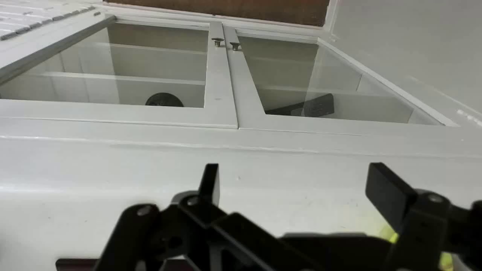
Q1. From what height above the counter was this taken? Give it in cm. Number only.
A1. 22.3

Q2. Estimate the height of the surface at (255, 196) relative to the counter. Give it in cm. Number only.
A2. 0.0

